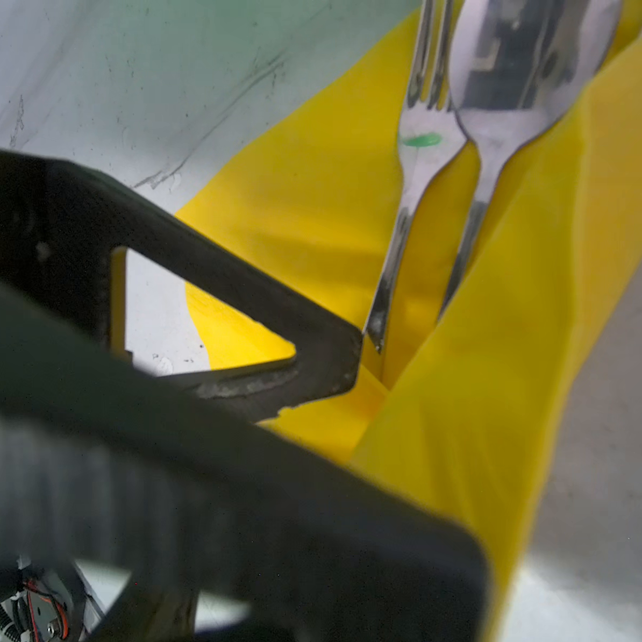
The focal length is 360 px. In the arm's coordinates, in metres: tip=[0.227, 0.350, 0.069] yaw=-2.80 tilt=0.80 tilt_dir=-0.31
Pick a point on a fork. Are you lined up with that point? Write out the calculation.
Fork: pixel (429, 137)
Going straight down, the gripper lands at: (352, 459)
Error right in the image ≈ 0.026 m
Error up in the image ≈ 0.100 m
Image right, in the arm's axes = (cos(yaw), sin(yaw)) = (cos(-2.80), sin(-2.80)) = (-0.942, -0.335)
Image up, in the arm's axes = (-sin(yaw), cos(yaw)) = (0.335, -0.942)
Move = error right * image right + error up * image up = 0.026 * (-0.942, -0.335) + 0.100 * (0.335, -0.942) = (0.009, -0.103) m
Goal = tip + move = (0.227, 0.350) + (0.009, -0.103) = (0.236, 0.247) m
Distance to move = sqrt(0.009^2 + (-0.103)^2) = 0.103 m
Lined up (within 0.02 m)? 0.103 >= 0.02, so no
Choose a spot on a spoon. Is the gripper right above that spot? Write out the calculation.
Spoon: pixel (526, 48)
Going straight down, the gripper lands at: (352, 459)
Error right in the image ≈ 0.052 m
Error up in the image ≈ 0.112 m
Image right, in the arm's axes = (cos(yaw), sin(yaw)) = (cos(-2.80), sin(-2.80)) = (-0.942, -0.335)
Image up, in the arm's axes = (-sin(yaw), cos(yaw)) = (0.335, -0.942)
Move = error right * image right + error up * image up = 0.052 * (-0.942, -0.335) + 0.112 * (0.335, -0.942) = (-0.011, -0.123) m
Goal = tip + move = (0.227, 0.350) + (-0.011, -0.123) = (0.216, 0.227) m
Distance to move = sqrt((-0.011)^2 + (-0.123)^2) = 0.123 m
Lined up (within 0.02 m)? 0.123 >= 0.02, so no
